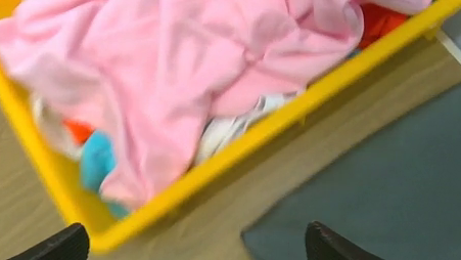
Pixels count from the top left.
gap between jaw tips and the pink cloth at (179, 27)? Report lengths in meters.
0.174 m.

